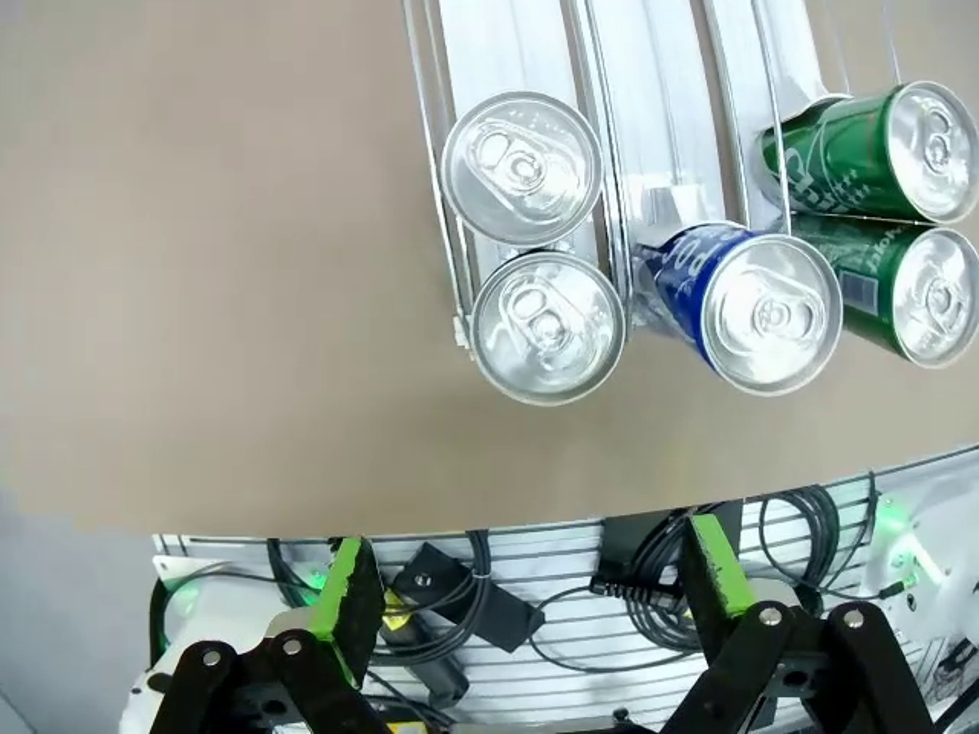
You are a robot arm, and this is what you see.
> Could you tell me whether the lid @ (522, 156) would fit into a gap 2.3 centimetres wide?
no
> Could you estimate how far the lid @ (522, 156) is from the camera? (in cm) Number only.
16.7
